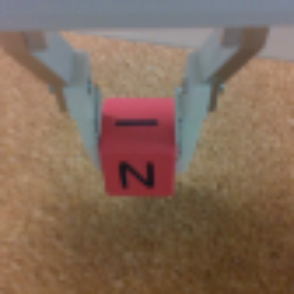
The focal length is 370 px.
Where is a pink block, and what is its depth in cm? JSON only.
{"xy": [138, 152], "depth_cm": 18.2}
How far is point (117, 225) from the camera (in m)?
0.209
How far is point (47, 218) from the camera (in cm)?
21.3
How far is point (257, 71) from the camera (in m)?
0.299
